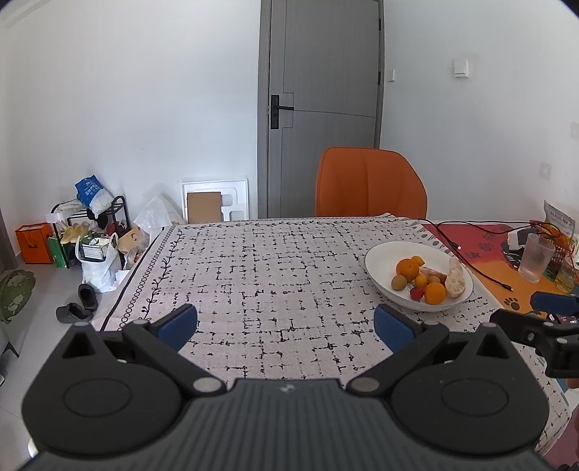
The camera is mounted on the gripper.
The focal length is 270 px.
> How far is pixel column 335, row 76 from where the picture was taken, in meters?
1.510 meters or so.
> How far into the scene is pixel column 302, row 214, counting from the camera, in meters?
The depth is 1.896 meters.
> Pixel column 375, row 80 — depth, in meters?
That's 1.540 meters.
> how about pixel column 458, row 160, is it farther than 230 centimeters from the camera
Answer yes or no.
no
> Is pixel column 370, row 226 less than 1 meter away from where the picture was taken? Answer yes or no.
yes
